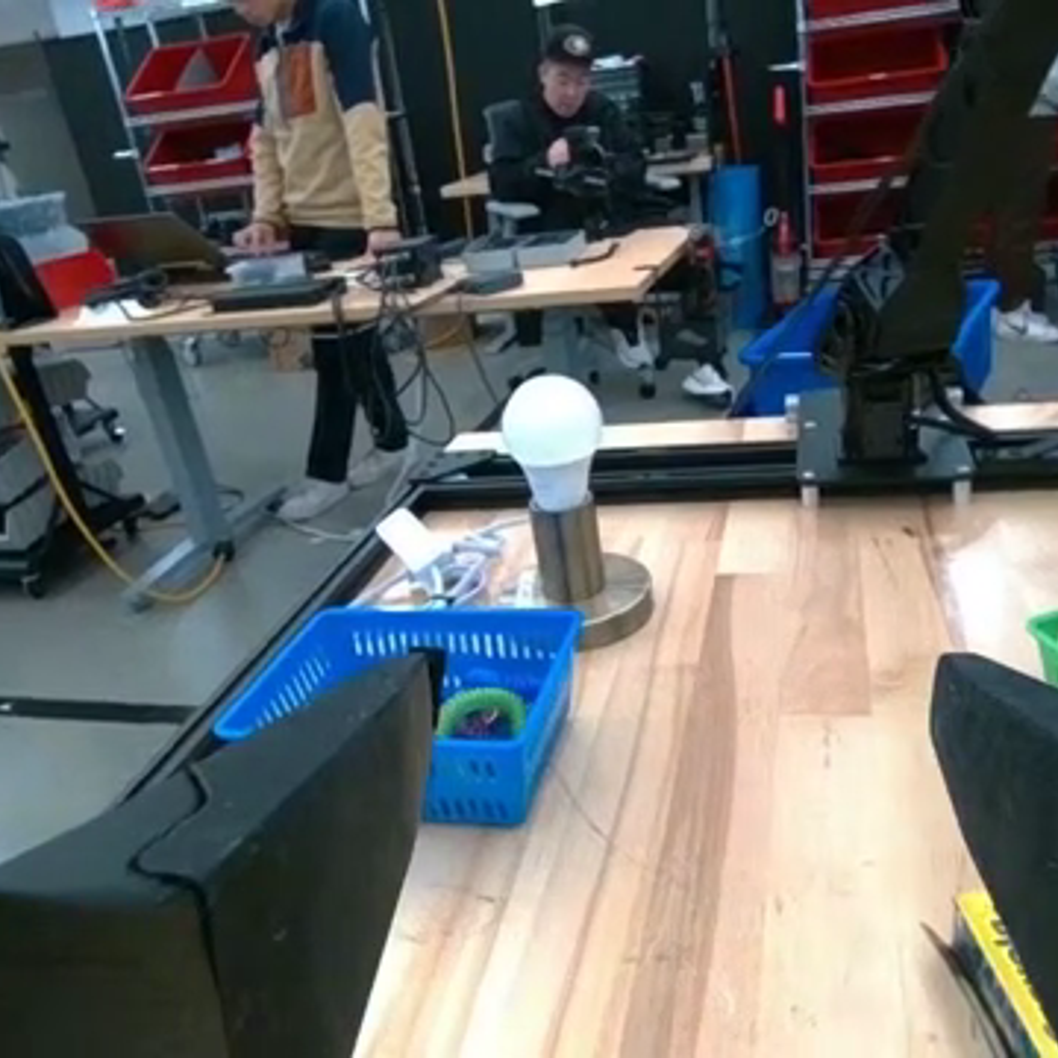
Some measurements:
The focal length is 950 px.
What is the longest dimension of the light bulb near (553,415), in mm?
75 mm
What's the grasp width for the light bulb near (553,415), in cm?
5.0 cm
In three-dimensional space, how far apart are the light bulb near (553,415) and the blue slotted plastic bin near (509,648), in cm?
13.3 cm
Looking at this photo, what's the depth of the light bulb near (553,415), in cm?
53.8 cm
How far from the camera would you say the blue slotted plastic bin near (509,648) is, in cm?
50.3 cm
